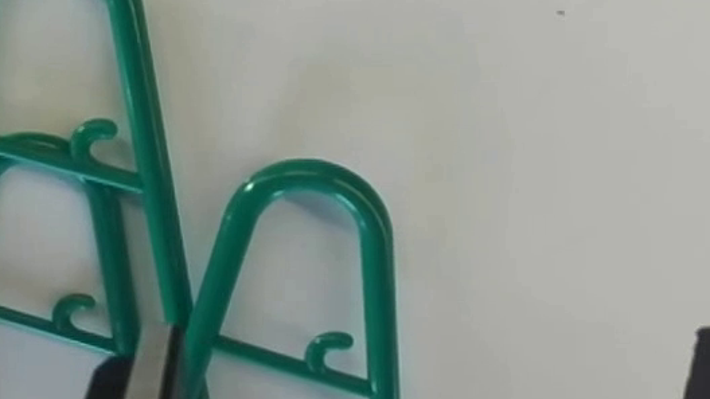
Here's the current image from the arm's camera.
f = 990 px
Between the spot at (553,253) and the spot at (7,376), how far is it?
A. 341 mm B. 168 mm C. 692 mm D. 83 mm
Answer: B. 168 mm
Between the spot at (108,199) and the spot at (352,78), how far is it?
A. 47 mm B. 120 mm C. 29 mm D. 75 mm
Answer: D. 75 mm
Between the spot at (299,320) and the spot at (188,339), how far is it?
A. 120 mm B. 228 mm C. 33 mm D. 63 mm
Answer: C. 33 mm
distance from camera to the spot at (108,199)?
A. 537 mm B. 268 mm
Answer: B. 268 mm
